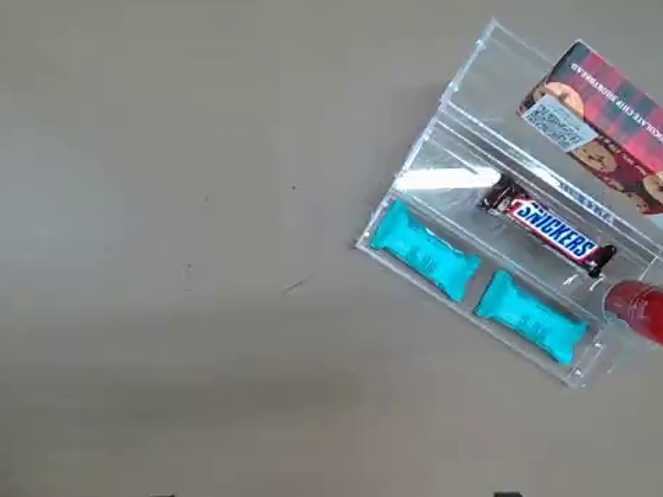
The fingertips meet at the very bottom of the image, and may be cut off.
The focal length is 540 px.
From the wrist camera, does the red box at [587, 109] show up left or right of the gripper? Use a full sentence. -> With respect to the fingers, the red box at [587, 109] is located on the right.
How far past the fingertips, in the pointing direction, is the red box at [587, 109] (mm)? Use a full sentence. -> The gripper's remaining advance to be level with the red box at [587, 109] is 260 millimetres.
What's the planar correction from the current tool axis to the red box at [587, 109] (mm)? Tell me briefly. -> Go 166 millimetres right and 171 millimetres up.
